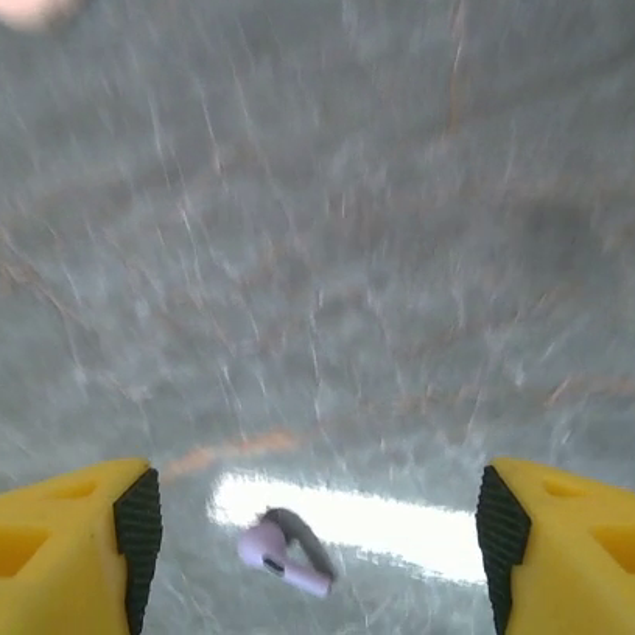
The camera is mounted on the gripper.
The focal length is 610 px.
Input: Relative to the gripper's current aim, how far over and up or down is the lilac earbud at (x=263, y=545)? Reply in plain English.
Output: Move the gripper 17 mm to the left and 96 mm down.
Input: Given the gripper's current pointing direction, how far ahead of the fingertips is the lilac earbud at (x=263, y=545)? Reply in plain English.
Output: Approximately 66 mm.
